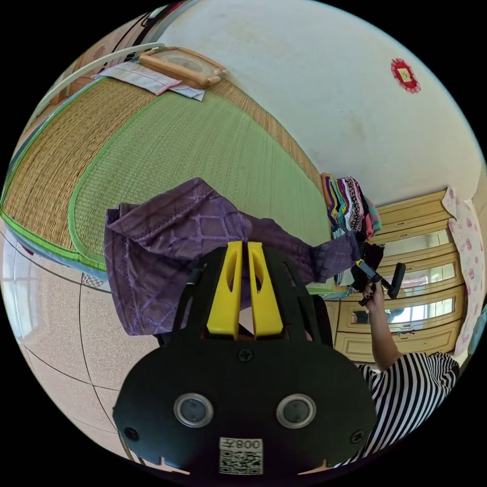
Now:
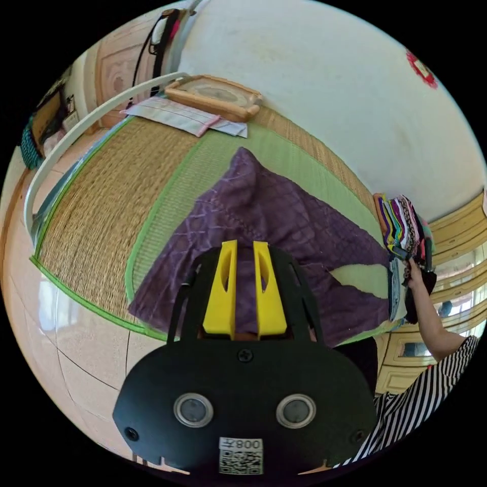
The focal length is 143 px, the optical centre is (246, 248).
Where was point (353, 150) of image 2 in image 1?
[306, 130]
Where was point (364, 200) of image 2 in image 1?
[311, 175]
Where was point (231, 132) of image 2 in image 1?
[188, 94]
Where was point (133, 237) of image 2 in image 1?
[82, 168]
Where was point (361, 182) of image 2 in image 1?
[310, 162]
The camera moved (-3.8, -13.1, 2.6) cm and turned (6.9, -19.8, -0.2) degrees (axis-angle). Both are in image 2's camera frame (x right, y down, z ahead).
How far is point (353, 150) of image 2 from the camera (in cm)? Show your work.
In image 1: (306, 130)
Lens distortion: too large to triangulate
Estimated depth: about 79.0 cm
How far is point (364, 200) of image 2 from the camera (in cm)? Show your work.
In image 1: (311, 175)
Lens distortion: too large to triangulate
Estimated depth: about 91.8 cm
